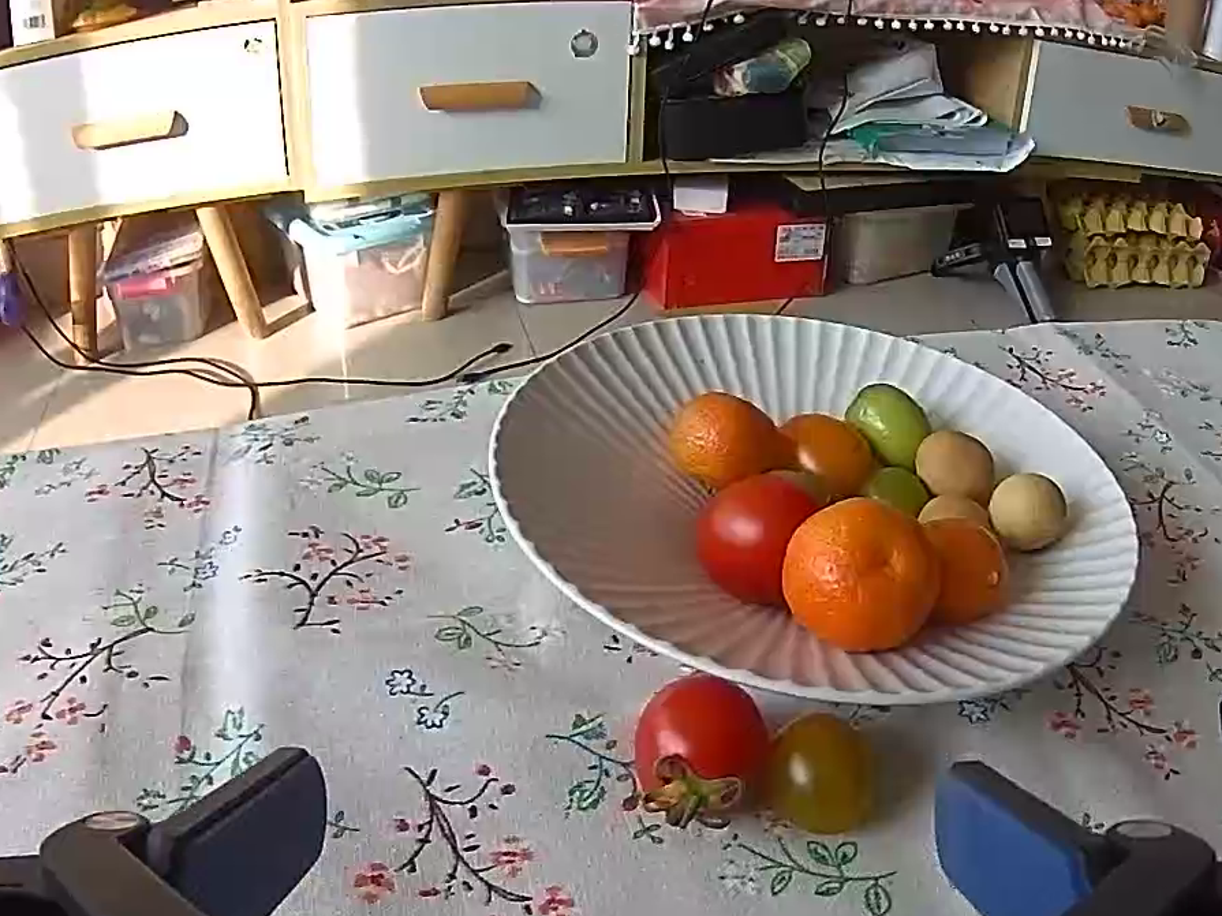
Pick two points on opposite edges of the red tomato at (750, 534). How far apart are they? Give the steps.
Real span ≈ 3.7 cm
Edge pixels: (729, 594), (772, 473)
Span in the image = √((772 − 729)² + (594 − 473)²) = 128 px
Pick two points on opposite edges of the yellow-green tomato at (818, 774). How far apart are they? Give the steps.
Real span ≈ 2.8 cm
Edge pixels: (765, 774), (874, 774)
Span in the image = 874 − 765 = 109 px
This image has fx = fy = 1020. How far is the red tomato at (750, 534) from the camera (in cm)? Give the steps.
Distance = focal length × real span / span in the image = 1020 × 3.7 / 128 = 29.5 cm
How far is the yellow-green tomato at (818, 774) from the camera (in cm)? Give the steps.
Distance = focal length × real span / span in the image = 1020 × 2.8 / 109 = 26.2 cm
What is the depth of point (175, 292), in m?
1.094
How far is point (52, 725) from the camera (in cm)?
25.9
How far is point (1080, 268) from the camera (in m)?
1.364
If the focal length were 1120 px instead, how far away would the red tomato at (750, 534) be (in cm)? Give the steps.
Distance = focal length × real span / span in the image = 1120 × 3.7 / 128 = 32.4 cm
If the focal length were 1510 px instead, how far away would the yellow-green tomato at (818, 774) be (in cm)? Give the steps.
Distance = focal length × real span / span in the image = 1510 × 2.8 / 109 = 38.8 cm
